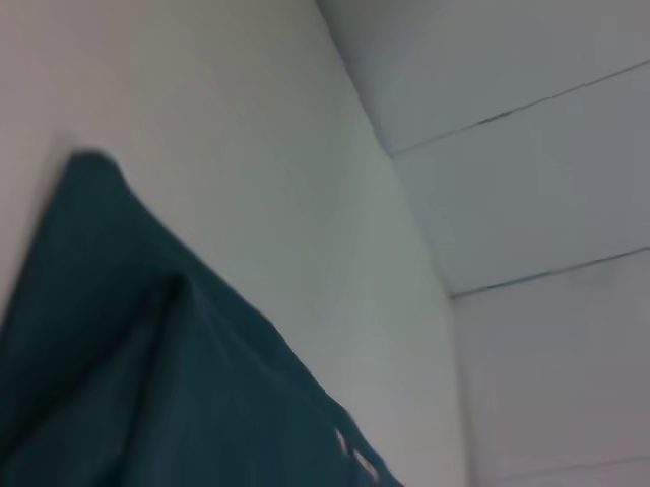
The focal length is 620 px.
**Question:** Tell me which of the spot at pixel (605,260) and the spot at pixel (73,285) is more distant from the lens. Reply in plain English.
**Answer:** The spot at pixel (605,260) sits farther back.

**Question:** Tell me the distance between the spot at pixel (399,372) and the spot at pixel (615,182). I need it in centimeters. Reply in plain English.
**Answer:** That's roughly 55.3 cm.

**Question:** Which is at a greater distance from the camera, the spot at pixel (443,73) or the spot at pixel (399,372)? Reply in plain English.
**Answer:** The spot at pixel (443,73) is farther.

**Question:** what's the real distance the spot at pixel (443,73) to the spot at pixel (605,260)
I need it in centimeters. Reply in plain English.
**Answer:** 48.2 cm or so.

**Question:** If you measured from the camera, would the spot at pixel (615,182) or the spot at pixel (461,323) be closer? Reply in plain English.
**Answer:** The spot at pixel (615,182) is the nearer one.

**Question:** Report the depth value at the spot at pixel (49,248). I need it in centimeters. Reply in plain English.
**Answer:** It's about 26.2 cm away.

